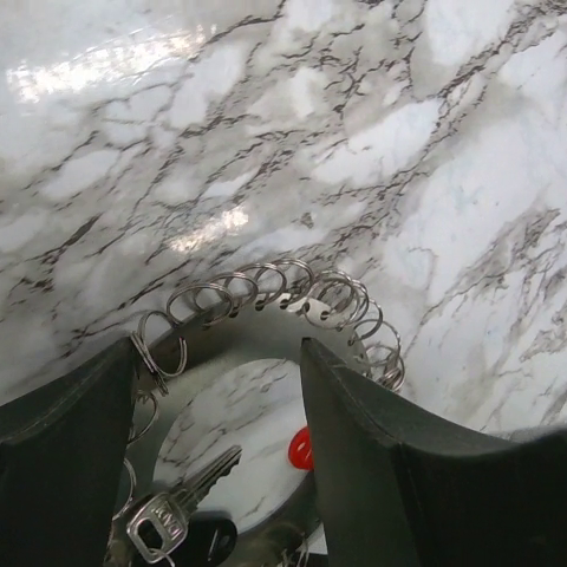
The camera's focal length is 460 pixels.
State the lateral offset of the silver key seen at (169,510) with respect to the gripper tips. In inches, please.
left: 0.7 in

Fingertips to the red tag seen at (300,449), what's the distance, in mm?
91 mm

